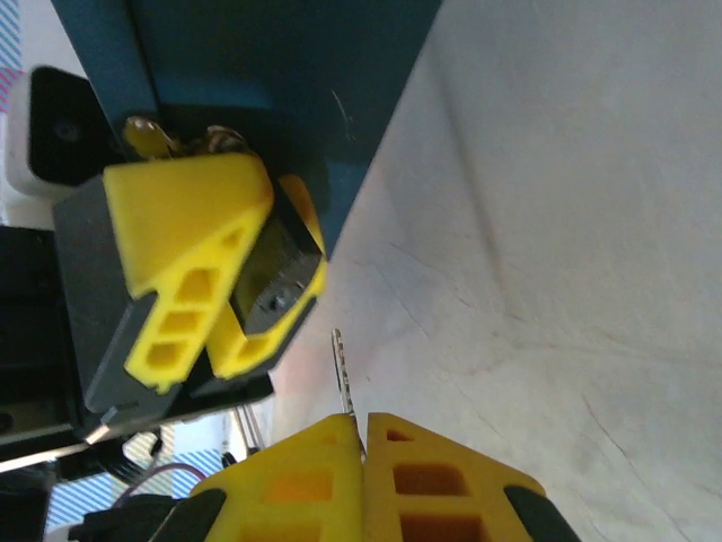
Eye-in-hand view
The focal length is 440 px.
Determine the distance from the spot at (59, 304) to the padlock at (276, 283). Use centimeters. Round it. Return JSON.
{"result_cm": 8}

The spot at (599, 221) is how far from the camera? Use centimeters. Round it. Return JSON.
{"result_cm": 11}

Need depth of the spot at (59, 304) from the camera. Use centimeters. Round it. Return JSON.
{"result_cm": 13}

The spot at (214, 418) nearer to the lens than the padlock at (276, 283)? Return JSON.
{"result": false}

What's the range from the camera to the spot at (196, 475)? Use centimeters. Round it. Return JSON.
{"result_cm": 68}

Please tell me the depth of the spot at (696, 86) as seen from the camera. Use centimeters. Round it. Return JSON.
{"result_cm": 9}

